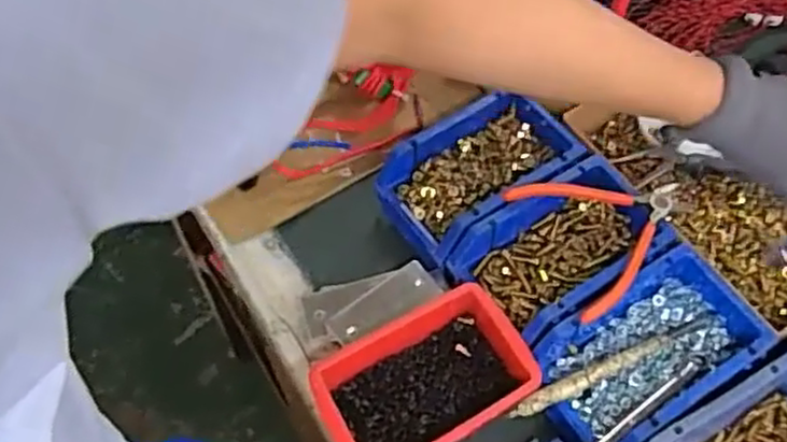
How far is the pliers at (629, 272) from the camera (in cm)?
59.2
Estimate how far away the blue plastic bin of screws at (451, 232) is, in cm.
65.6
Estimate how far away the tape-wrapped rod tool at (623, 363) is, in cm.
55.9
